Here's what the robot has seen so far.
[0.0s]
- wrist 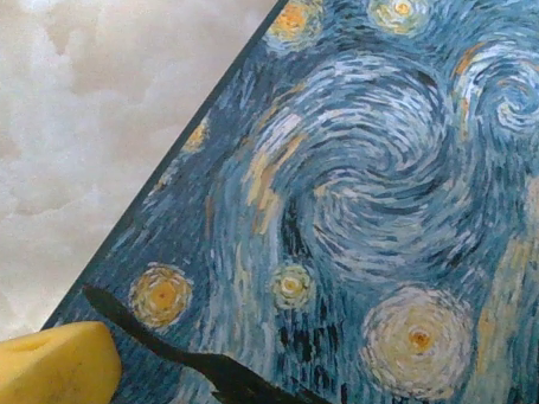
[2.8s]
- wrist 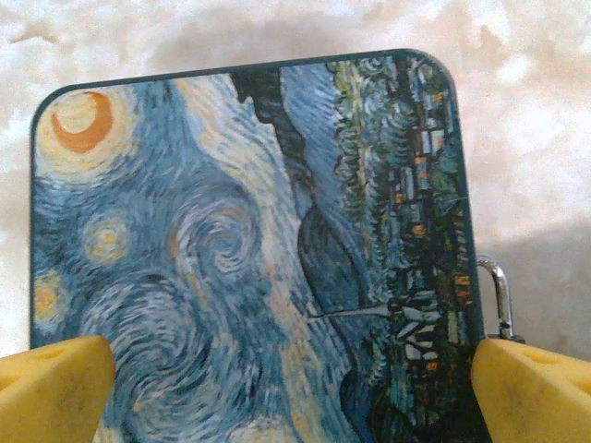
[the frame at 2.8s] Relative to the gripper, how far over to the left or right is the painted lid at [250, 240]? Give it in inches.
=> left by 0.5
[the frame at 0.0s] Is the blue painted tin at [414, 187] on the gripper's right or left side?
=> right
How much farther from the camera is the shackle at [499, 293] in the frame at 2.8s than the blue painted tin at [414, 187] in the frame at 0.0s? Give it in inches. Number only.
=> 2.4
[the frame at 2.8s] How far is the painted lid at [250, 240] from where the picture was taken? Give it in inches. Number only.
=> 4.1
